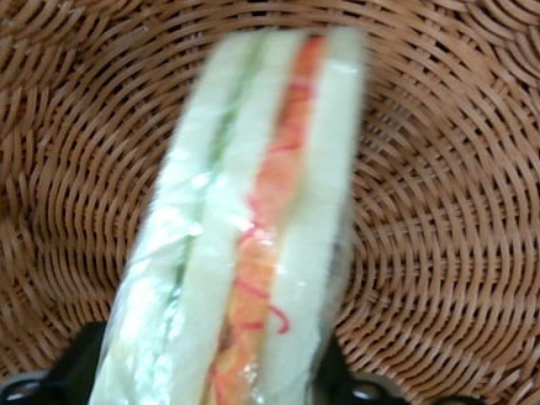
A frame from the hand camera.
Question: For a loop over y counting down from height-1 in top-left-origin pixel coordinates, which is reached first, the basket weave at (466, 194) or the sandwich at (236, 268)?
Answer: The sandwich

Question: Counting pixel columns from the left edge, does the basket weave at (466, 194) come after the middle column?
Answer: Yes

Question: If a laser dot intended for the sandwich at (236, 268) fell on the basket weave at (466, 194), would the dot be off to the right or left of where it should be?
Answer: Right

